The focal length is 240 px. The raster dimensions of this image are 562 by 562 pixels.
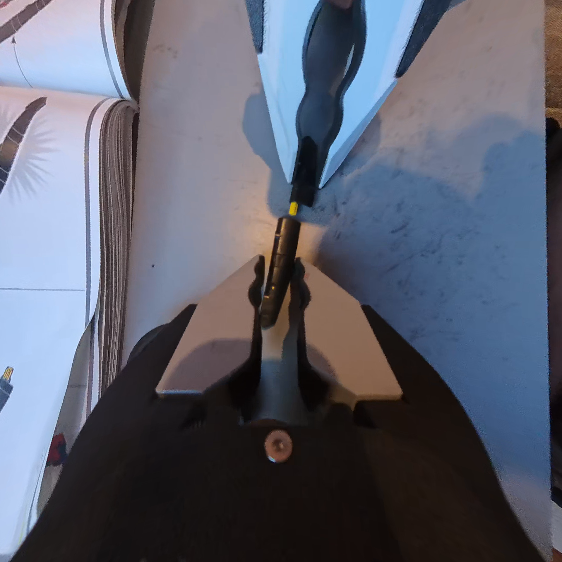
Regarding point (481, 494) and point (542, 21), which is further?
point (542, 21)

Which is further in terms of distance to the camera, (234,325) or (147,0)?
(147,0)

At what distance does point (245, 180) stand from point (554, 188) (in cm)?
22.5

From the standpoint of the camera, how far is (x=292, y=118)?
12.6cm

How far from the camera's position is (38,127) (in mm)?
123

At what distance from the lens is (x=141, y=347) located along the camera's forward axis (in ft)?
0.397

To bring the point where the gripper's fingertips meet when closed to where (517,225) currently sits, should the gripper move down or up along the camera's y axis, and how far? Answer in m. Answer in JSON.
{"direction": "up", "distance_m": 0.024}

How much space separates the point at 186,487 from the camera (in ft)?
0.144

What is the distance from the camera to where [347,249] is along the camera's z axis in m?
0.159

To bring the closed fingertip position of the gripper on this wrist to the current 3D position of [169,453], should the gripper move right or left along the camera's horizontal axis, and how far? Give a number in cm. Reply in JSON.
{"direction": "left", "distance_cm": 2.3}

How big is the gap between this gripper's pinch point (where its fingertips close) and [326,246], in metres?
0.032

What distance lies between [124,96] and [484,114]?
24.8cm

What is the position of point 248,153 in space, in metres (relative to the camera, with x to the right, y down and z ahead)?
(-0.022, -0.087, 0.161)

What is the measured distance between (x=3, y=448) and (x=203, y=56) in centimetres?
26.5

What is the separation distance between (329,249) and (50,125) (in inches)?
6.61

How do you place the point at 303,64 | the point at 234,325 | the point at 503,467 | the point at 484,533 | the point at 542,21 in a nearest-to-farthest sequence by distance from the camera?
the point at 484,533 < the point at 234,325 < the point at 303,64 < the point at 503,467 < the point at 542,21

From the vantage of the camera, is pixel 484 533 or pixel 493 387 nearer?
pixel 484 533

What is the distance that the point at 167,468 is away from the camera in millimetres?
46

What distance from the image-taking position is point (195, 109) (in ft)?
0.530

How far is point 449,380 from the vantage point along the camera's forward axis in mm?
154

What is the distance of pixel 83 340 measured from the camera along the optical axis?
0.126m

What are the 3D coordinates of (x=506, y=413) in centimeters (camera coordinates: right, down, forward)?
(14.7, 8.7, 15.4)

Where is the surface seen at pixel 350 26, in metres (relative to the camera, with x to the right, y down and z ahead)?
(0.051, -0.186, 0.172)

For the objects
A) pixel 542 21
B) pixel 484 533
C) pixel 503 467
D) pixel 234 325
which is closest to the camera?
pixel 484 533

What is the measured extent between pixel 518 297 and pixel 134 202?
0.265 m

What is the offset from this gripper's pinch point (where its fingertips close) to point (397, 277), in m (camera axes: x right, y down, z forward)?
(0.079, 0.013, 0.007)

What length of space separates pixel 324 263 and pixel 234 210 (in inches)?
2.73
